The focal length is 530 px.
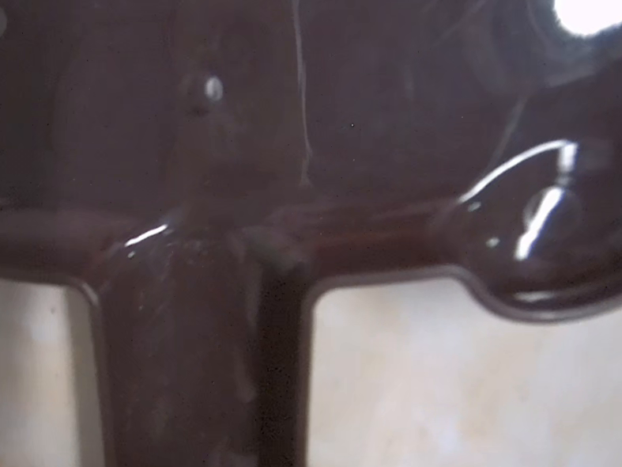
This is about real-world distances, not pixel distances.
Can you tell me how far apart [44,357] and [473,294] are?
7.0 cm

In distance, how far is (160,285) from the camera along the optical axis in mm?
79

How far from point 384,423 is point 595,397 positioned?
0.032 metres

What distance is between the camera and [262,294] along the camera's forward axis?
0.269ft

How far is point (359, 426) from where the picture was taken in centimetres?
9.7

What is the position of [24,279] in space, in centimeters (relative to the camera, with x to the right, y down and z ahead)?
(-4.6, 0.7, 7.7)

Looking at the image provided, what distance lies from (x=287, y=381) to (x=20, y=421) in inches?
1.97

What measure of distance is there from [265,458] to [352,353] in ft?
0.071

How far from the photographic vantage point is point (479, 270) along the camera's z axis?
0.085m

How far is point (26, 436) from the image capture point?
8.9 centimetres

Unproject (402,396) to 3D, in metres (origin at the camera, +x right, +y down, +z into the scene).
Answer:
(0.014, 0.025, 0.096)

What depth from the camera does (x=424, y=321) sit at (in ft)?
0.305

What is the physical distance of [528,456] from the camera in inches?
4.01

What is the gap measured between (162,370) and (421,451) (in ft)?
0.153

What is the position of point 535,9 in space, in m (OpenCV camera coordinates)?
(0.028, -0.028, 0.081)

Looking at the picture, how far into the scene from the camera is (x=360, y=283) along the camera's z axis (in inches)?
3.37

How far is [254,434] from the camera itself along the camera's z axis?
87mm
